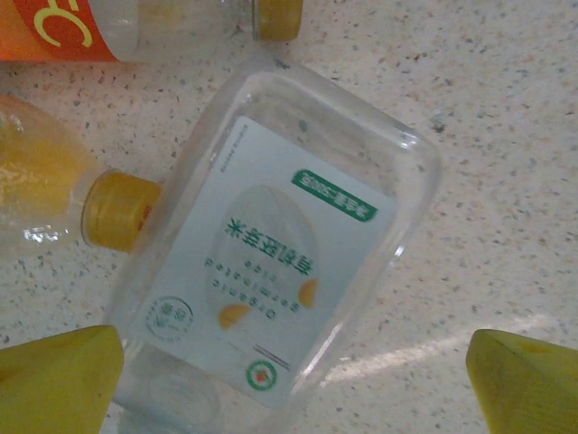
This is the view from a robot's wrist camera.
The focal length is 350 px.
Say whether the spot at column 489, row 243 sits closer to the lens than the spot at column 333, row 256 does.
(A) Yes (B) No
B
Say whether the spot at column 472, row 31 sits closer to the lens than the spot at column 527, row 378 does.
(A) No (B) Yes
A
Say whether the spot at column 497, row 41 sits closer to the lens than the spot at column 206, row 372 does.
(A) Yes (B) No
B
Along the viewing direction, how far away is the spot at column 237, row 228?
(A) 12 cm (B) 19 cm
A
distance from the spot at column 333, row 256 to the spot at column 497, row 41?
(A) 26 cm (B) 52 cm (C) 13 cm (D) 103 cm
C
If you measured straight from the spot at column 489, row 243 to the spot at column 472, row 31 with a ruler, what would you get?
(A) 19 cm (B) 10 cm
B
